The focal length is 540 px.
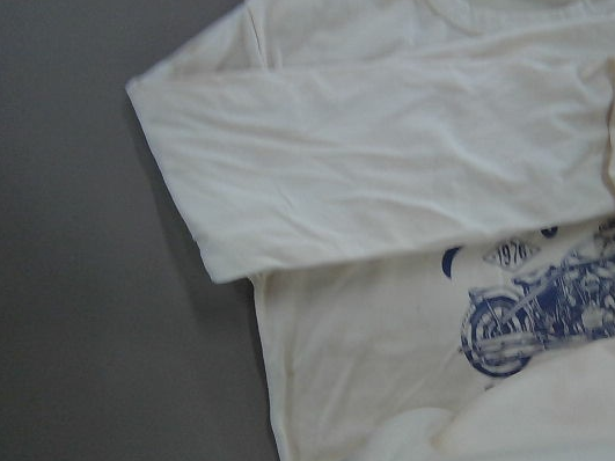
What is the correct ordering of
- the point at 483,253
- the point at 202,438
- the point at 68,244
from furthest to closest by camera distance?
the point at 483,253 → the point at 68,244 → the point at 202,438

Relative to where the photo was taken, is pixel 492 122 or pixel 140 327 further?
pixel 492 122

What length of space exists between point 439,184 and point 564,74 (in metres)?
0.14

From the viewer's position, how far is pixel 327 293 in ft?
1.28

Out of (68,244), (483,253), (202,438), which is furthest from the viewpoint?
(483,253)

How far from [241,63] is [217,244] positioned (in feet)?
0.44

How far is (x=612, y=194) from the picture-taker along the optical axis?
416 millimetres

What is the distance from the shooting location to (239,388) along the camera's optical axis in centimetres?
36.4

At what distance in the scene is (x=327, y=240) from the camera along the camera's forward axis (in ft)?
1.26

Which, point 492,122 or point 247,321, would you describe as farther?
point 492,122

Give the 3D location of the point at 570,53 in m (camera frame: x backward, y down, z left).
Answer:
(-0.432, -0.144, -0.213)

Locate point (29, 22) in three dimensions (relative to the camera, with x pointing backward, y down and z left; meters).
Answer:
(-0.426, -0.160, 0.214)

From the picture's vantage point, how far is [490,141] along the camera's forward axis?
411 millimetres

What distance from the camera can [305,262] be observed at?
374 millimetres

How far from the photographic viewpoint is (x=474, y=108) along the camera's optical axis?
0.41 meters

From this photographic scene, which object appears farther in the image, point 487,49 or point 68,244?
point 487,49

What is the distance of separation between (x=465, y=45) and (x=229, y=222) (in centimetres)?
23.0

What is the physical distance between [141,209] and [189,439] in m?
0.16

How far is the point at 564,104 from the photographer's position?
0.42 meters

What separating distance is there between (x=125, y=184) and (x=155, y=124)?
49 mm

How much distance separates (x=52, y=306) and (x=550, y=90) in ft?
1.32

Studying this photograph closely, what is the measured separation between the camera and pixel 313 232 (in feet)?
1.26

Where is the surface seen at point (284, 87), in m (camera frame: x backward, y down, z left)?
(-0.395, -0.104, 0.017)
